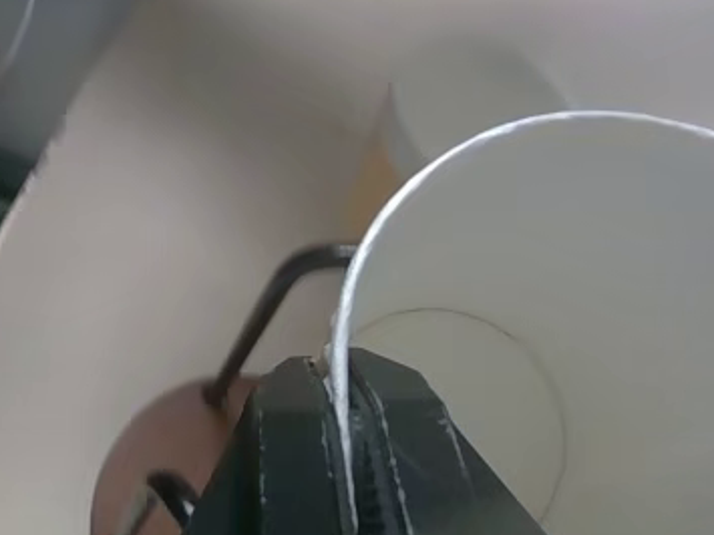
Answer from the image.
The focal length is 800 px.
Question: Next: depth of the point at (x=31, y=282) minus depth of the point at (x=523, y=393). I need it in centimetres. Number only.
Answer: 13.0

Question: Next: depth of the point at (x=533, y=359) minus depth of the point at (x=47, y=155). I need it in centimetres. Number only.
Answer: -16.0

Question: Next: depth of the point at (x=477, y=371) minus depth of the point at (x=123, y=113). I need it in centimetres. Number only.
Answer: -18.5

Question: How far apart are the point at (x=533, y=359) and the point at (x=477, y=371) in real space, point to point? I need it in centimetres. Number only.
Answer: 1.2

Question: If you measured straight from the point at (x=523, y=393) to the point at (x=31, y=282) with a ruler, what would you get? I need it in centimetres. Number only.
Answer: 19.8

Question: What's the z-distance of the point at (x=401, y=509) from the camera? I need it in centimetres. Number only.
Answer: 6.4

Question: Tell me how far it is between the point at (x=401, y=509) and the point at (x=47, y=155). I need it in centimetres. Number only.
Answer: 28.3

